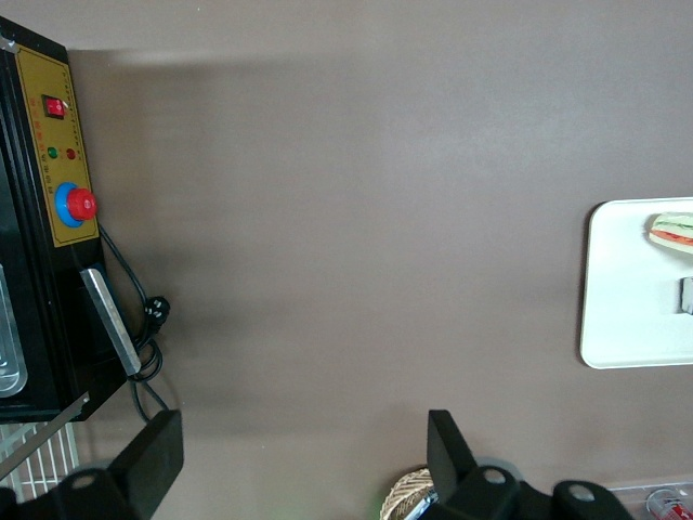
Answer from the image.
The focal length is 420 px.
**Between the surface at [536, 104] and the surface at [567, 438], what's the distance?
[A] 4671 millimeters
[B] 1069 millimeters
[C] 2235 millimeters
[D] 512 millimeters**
D

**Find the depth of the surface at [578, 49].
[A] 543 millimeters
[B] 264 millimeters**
A

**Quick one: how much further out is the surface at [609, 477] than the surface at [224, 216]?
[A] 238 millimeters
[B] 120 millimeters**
B

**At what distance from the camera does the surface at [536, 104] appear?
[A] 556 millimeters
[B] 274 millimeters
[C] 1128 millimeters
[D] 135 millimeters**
A

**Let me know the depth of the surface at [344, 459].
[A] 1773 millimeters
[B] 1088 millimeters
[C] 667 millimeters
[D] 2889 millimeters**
C

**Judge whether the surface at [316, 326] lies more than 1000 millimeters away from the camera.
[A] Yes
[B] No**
B

